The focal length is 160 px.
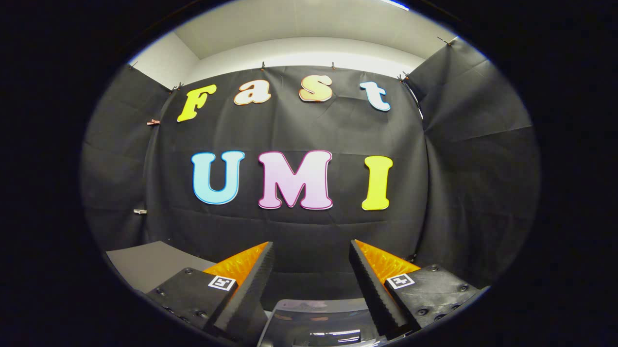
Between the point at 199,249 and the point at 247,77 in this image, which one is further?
the point at 247,77

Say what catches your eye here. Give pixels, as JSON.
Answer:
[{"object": "glossy translucent panel", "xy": [318, 324]}]

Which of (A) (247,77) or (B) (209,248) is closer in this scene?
(B) (209,248)

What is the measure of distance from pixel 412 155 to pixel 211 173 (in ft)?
3.595

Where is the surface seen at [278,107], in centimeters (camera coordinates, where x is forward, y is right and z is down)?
(74.5, -16.2, -40.3)

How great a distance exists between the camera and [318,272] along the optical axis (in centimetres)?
65.7

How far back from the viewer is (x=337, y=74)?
0.778 metres

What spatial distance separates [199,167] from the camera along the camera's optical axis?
70.1cm

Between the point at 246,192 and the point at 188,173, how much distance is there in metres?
0.405

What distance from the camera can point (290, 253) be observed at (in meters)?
0.673

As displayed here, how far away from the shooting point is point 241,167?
719mm

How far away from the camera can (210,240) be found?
663 mm

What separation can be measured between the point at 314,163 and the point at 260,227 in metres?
0.439

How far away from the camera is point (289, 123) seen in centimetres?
73.9

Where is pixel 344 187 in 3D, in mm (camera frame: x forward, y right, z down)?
(709, 162, 74)

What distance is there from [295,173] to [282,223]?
0.918ft

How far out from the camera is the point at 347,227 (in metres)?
0.689
